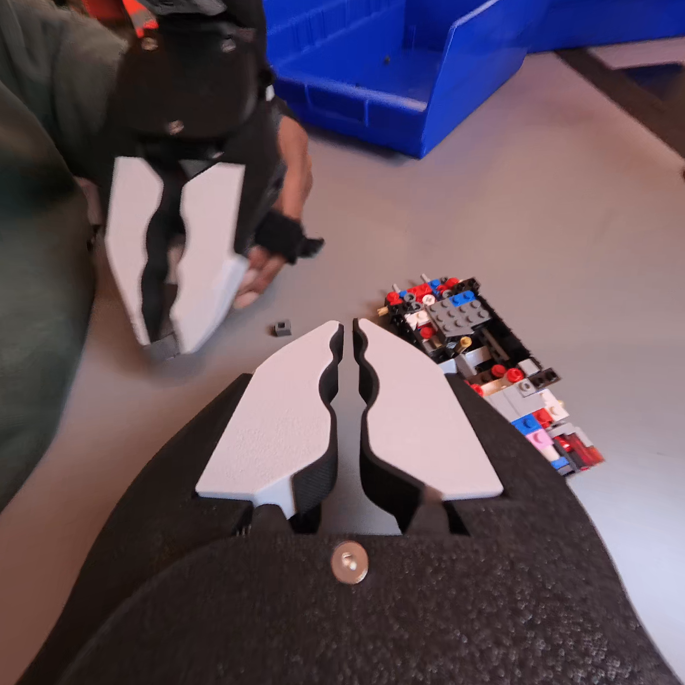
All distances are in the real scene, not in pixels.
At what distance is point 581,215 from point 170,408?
350 mm

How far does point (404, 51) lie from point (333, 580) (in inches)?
25.86

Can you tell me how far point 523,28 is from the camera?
1.133ft

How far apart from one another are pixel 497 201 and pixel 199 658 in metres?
0.332

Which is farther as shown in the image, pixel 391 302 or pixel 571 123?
pixel 571 123

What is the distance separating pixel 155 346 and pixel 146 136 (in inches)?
3.97

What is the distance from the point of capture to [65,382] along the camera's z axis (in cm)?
20.3

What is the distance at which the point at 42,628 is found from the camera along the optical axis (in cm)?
14.2

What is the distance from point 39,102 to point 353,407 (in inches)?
14.39

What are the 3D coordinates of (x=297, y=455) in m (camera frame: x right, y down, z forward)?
(-0.010, 0.026, 0.071)

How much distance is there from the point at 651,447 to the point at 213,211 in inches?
9.94

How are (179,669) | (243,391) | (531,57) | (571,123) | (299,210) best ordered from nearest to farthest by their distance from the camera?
(179,669)
(243,391)
(299,210)
(571,123)
(531,57)

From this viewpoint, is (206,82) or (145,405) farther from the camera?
(145,405)

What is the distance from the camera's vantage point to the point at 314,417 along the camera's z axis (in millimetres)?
81

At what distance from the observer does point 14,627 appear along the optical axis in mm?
143

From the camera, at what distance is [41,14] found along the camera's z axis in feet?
0.827

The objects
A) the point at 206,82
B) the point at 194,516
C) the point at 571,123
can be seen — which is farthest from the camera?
the point at 571,123

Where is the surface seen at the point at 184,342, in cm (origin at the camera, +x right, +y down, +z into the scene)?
(-7.8, 0.0, 15.7)

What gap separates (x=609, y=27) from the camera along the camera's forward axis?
1.396ft

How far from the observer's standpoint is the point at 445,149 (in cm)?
33.0

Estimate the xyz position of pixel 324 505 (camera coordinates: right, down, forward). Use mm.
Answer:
(-9, 83, 159)

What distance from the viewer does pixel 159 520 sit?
0.060 metres

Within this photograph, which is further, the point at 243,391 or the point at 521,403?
the point at 521,403
